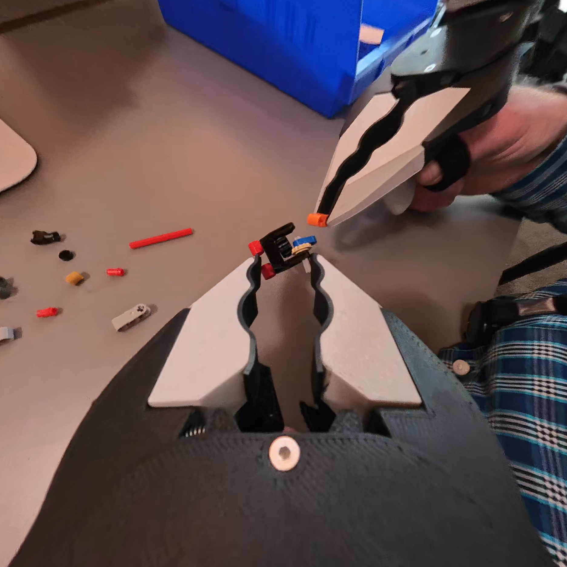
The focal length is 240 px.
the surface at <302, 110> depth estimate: 28.8 centimetres
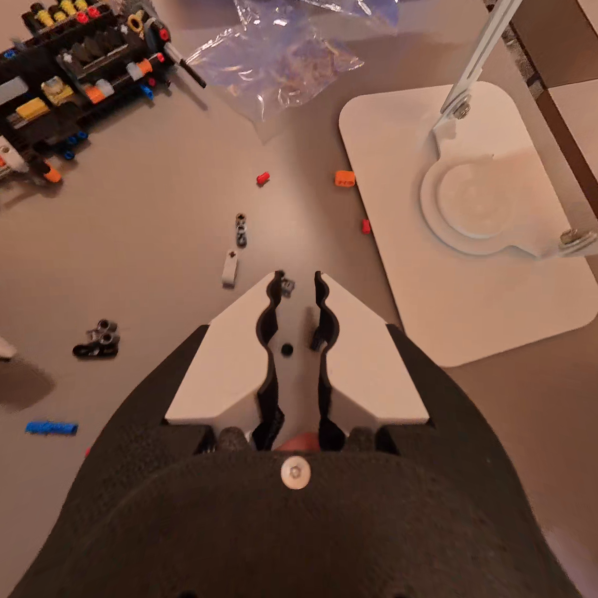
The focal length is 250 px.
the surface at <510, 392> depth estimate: 18.1 centimetres
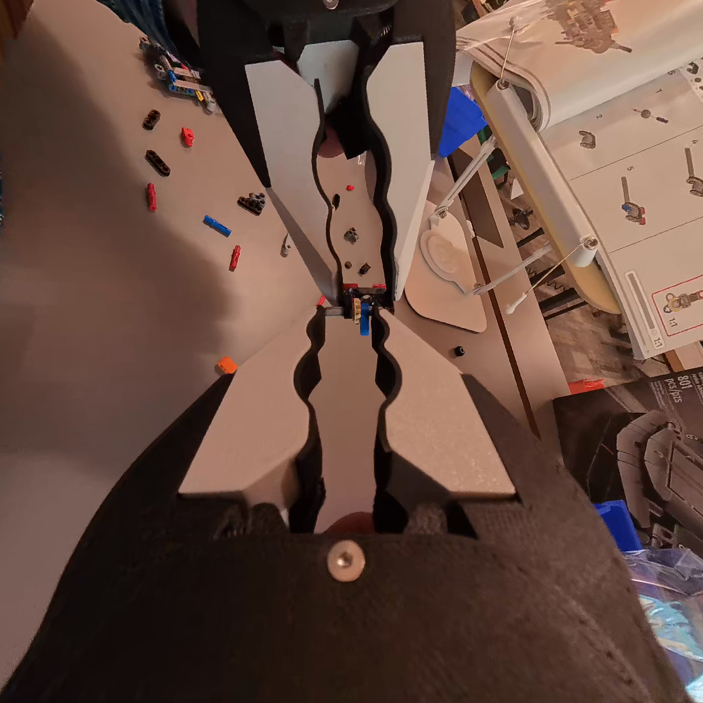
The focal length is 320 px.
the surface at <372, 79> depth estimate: 12.0 centimetres
